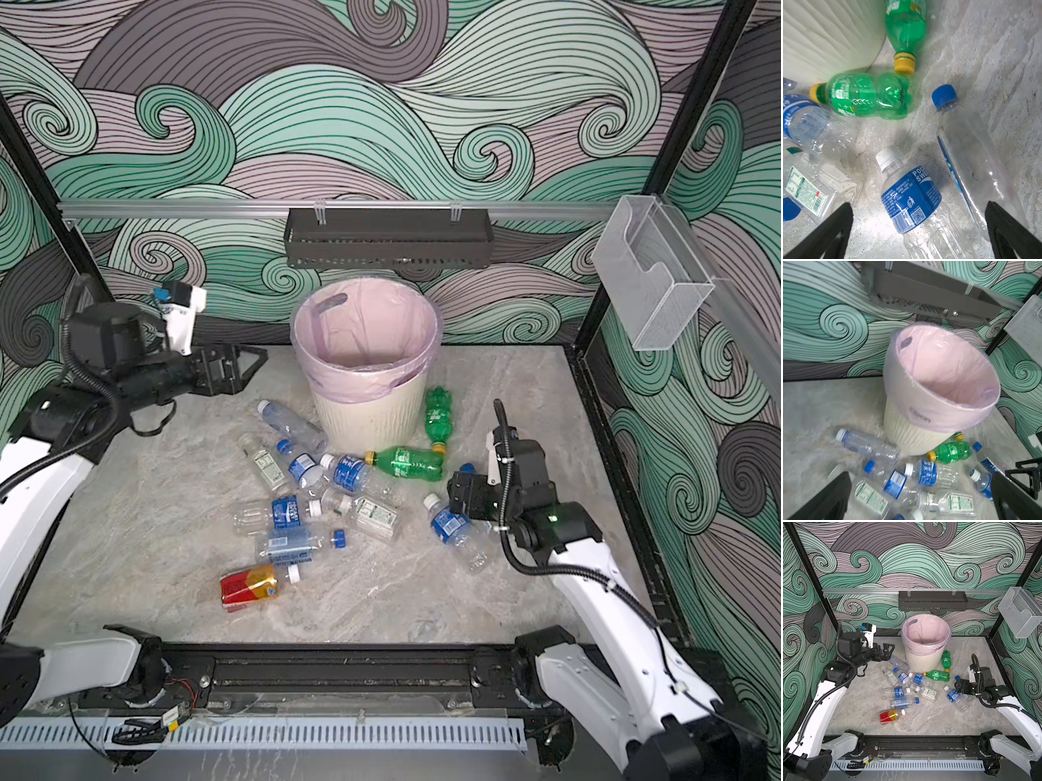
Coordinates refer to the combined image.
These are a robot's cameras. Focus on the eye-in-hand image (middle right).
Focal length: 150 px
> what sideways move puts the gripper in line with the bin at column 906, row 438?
33 mm left.
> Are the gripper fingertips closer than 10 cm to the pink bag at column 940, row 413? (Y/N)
N.
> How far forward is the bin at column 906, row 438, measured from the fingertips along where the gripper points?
241 mm.
